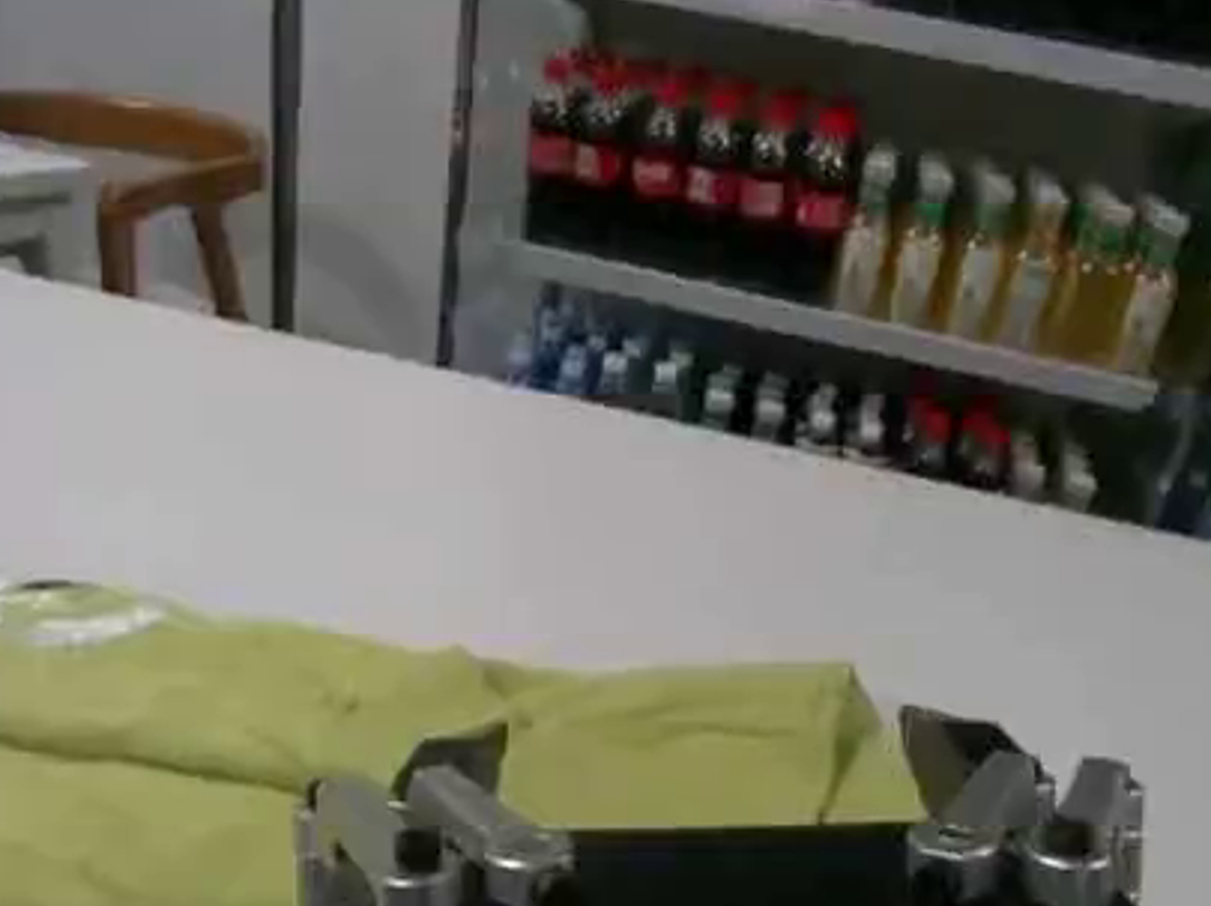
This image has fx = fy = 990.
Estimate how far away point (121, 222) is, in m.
1.311
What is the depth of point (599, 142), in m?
1.286
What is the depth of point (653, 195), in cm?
129.5
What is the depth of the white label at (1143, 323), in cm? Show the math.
Physical span ≈ 11.9 cm
Opposite edges: (1127, 371), (1159, 278)
Apparent span = √((1159 - 1127)² + (371 - 278)²) = 98 px
Depth = focal length · physical span / apparent span = 990 · 11.9 / 98 = 120.2 cm
